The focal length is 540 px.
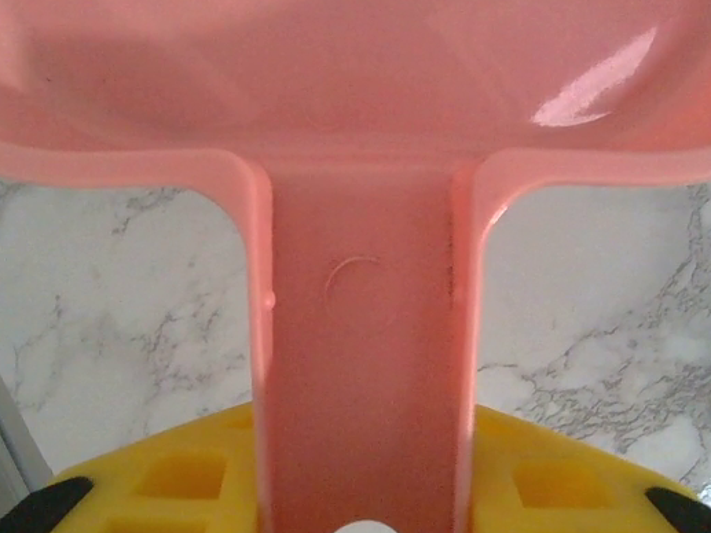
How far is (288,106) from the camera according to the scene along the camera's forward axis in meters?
0.09

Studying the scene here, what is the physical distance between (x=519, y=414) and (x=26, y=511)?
0.756ft

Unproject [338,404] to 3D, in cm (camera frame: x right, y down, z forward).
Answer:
(-0.2, 1.7, 6.6)

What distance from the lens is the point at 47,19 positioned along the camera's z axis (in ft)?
0.30

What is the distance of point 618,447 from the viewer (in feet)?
0.80

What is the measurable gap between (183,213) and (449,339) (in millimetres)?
294

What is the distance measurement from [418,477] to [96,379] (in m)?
0.34

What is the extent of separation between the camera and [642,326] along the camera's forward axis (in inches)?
9.44

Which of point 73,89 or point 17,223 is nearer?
point 73,89

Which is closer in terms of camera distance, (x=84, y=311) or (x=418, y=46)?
(x=418, y=46)

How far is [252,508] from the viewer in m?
0.07

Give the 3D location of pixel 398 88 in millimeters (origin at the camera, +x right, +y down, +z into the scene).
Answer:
(7, -30, 91)

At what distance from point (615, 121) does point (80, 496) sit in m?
0.10

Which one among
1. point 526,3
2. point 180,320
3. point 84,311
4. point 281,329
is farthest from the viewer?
point 84,311

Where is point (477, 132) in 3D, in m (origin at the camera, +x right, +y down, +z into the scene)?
(0.021, -0.023, 0.091)

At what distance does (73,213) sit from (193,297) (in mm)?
111

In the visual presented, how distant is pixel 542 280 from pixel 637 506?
0.20m

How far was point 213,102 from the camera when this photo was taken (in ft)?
0.30

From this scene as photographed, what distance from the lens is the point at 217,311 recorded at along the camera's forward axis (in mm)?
320

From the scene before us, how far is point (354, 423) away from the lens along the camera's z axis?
0.218 ft

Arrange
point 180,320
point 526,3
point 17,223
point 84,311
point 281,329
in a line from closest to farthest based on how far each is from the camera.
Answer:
point 281,329 → point 526,3 → point 180,320 → point 84,311 → point 17,223

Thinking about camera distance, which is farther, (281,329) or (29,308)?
(29,308)

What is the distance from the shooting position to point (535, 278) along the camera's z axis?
25.7cm
